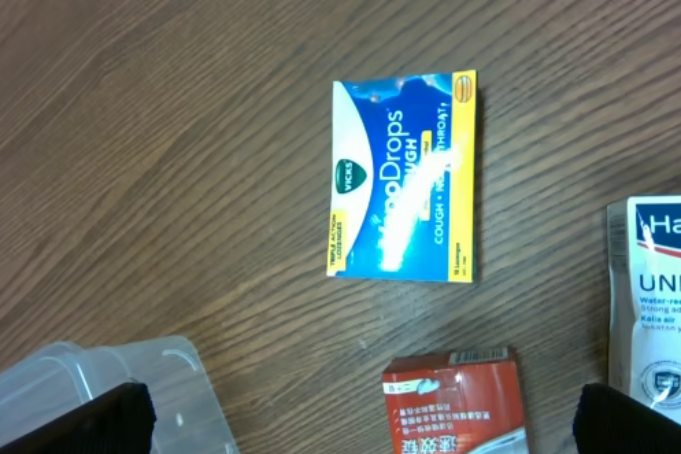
Q: Which horizontal direction does the red box at <454, 405> take toward the container at <40, 395> in this image, right or left? Format: JSON
A: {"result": "left"}
Q: depth relative to the camera, the red box at <454, 405> vs the container at <40, 395>: farther or closer? Format: JSON
A: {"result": "closer"}
